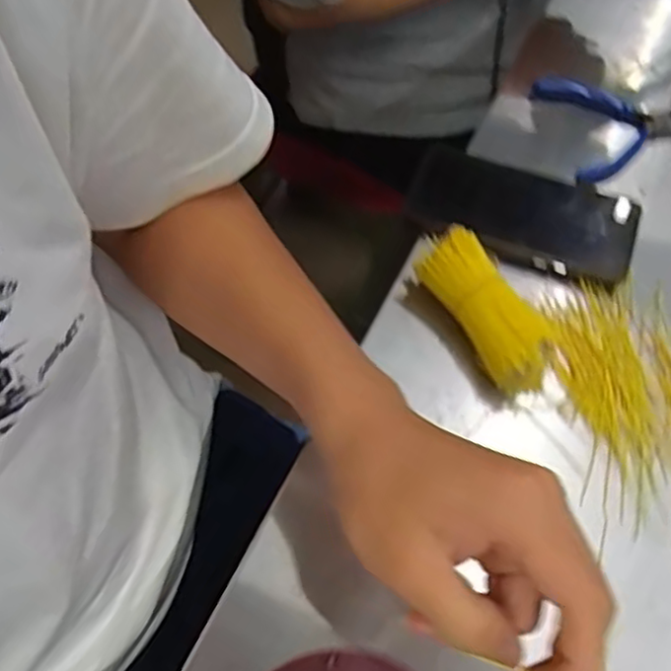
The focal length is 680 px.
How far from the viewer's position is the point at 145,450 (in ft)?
1.454

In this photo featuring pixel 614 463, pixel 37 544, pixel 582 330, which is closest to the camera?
pixel 37 544

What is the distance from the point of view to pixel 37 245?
0.258 m

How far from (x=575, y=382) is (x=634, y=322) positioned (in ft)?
0.217

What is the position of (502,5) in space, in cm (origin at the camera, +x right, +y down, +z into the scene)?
(17.9, -35.3, 72.7)

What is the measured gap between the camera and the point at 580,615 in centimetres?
23.1

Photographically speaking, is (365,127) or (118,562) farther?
(365,127)

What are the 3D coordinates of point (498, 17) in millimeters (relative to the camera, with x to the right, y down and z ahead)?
(177, -345, 736)

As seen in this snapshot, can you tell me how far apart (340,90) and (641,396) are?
529mm

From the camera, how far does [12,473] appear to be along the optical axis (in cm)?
28.6

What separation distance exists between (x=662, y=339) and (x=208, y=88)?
13.10 inches

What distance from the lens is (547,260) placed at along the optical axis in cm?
47.9

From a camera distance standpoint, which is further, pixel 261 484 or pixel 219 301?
pixel 261 484

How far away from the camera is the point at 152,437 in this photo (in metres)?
0.449

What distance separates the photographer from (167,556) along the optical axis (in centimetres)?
44.6

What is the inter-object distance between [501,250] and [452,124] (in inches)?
13.30

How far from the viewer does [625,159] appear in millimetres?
563

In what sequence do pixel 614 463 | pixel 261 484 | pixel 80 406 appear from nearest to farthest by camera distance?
pixel 80 406 → pixel 614 463 → pixel 261 484

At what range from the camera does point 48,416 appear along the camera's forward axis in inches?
12.46

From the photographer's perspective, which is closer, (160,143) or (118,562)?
(160,143)

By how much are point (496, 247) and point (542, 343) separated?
10.6 centimetres

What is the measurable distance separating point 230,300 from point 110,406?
0.334ft

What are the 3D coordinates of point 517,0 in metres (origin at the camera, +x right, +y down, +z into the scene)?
(0.192, -0.352, 0.714)
